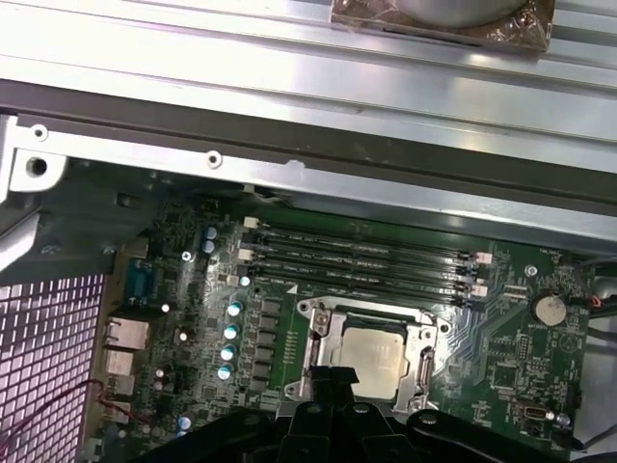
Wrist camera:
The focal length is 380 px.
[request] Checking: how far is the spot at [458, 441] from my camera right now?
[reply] 9.9 centimetres
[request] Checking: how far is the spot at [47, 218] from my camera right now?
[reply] 12.6 centimetres
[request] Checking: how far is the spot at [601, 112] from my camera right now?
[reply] 28.0 centimetres
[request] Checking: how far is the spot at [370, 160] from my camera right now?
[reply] 10.5 centimetres
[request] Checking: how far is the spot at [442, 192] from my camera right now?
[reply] 10.6 centimetres
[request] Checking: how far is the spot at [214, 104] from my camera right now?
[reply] 28.8 centimetres
